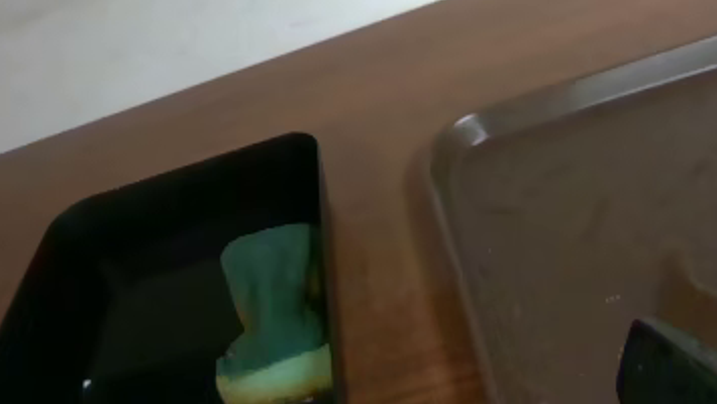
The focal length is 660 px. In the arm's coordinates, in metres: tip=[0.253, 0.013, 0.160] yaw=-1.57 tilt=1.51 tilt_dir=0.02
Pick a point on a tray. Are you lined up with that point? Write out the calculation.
Tray: at (701, 188)
Where the gripper would land, going straight down: below the picture
Error right in the picture: about 0.145 m
Error up in the picture: about 0.193 m
Picture right, in the arm's axes = (cos(yaw), sin(yaw)) = (cos(-1.57), sin(-1.57)) = (0.001, -1.000)
Picture up, in the arm's axes = (-sin(yaw), cos(yaw)) = (1.000, 0.001)
Move = error right * picture right + error up * picture up = 0.145 * (0.001, -1.000) + 0.193 * (1.000, 0.001) = (0.193, -0.145) m
Target = tip + move = (0.253, 0.013) + (0.193, -0.145) = (0.446, -0.132) m
Length of the move = sqrt(0.193^2 + (-0.145)^2) = 0.241 m
Lined up (within 0.02 m)? 0.241 >= 0.02, so no
